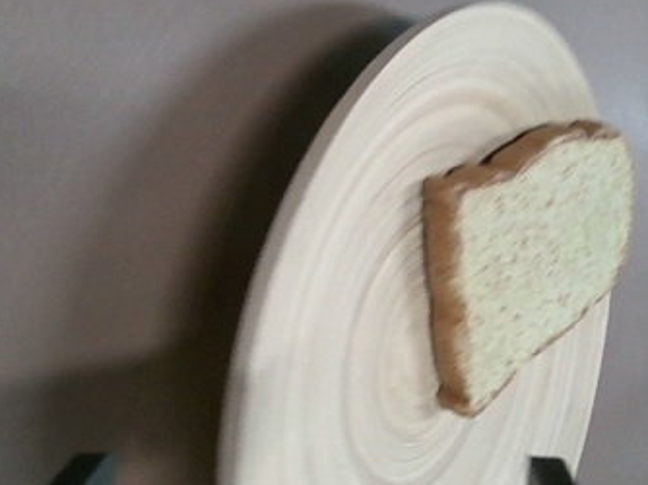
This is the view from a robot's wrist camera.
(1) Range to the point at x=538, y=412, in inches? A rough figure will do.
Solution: That's 17 in.
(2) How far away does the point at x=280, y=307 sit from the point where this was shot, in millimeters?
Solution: It's 229 mm away.
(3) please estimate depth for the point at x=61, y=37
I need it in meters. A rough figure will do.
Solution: The camera is 0.20 m from the point at x=61, y=37.
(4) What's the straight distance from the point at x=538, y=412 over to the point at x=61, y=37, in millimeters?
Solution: Best guess: 336 mm.
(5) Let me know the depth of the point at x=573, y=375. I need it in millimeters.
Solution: The point at x=573, y=375 sits about 445 mm away.
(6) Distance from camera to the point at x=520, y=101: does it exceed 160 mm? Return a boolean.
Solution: True
